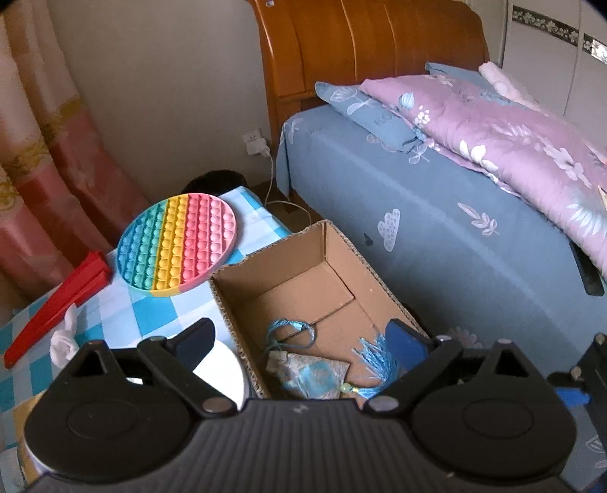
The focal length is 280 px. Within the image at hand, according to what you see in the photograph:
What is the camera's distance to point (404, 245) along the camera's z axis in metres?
0.685

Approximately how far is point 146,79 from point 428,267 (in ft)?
3.480

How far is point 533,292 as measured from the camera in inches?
16.27

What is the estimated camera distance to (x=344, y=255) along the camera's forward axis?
0.958 feet

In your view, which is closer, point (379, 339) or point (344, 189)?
point (379, 339)

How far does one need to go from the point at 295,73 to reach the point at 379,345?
3.109 ft

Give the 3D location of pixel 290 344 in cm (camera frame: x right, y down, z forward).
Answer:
(-1.1, 9.2, 28.0)

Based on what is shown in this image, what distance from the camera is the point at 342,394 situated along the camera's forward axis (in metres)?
0.243

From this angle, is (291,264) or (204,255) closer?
(291,264)

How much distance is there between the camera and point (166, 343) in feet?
0.327

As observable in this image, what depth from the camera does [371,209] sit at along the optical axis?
747mm

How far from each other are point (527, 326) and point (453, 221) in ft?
0.937

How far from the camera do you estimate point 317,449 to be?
46mm

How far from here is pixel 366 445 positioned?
0.152 feet

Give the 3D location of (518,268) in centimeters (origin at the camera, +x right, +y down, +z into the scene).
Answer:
(44.6, 2.8, 45.5)

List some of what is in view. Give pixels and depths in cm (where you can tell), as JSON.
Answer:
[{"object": "rainbow pop toy", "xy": [176, 242], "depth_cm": 38.2}, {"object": "red folded fan", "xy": [57, 303]}, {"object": "wooden headboard", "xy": [364, 49], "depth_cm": 92.2}]

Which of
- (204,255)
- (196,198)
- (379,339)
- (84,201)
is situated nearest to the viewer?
(379,339)

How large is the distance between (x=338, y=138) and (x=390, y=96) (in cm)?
22.1
